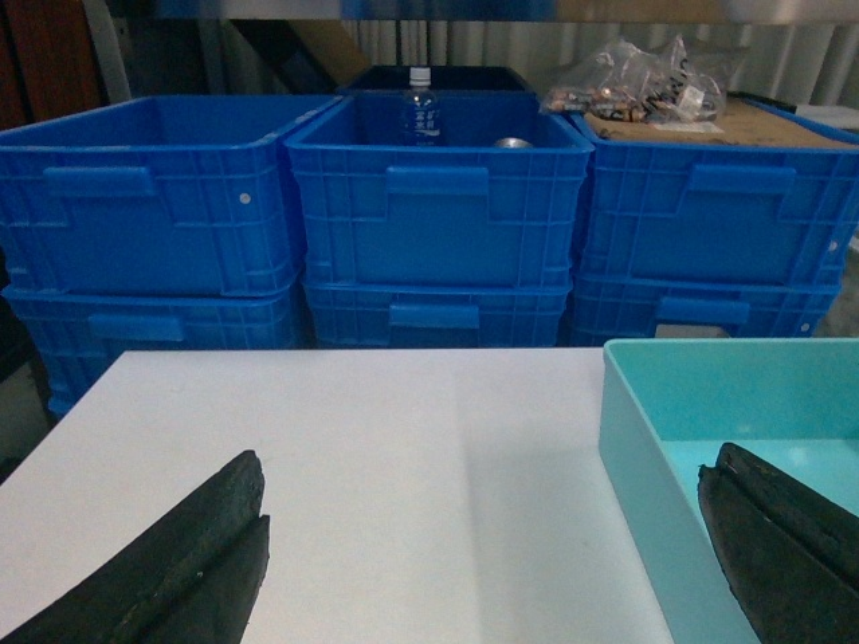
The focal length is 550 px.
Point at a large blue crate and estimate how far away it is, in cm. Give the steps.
Location: (458, 213)
Edge pixels: (301, 189), (577, 189)
Size in the image = 577 - 301 = 276 px
Real size ≈ 28.9 cm
Depth = focal length · real size / size in the image = 550 · 28.9 / 276 = 57.6 cm
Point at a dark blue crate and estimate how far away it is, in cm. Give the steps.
Location: (353, 315)
Edge pixels: (313, 314), (560, 317)
Size in the image = √((560 - 313)² + (317 - 314)²) = 247 px
Real size ≈ 29.2 cm
Depth = focal length · real size / size in the image = 550 · 29.2 / 247 = 65.0 cm
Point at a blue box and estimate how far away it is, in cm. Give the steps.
Location: (687, 213)
Edge pixels: (708, 281), (716, 146)
Size in the image = √((716 - 708)² + (281 - 146)²) = 135 px
Real size ≈ 15.7 cm
Depth = focal length · real size / size in the image = 550 · 15.7 / 135 = 64.0 cm
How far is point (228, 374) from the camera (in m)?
0.561
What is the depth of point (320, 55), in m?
1.309
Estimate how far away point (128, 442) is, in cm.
47.6
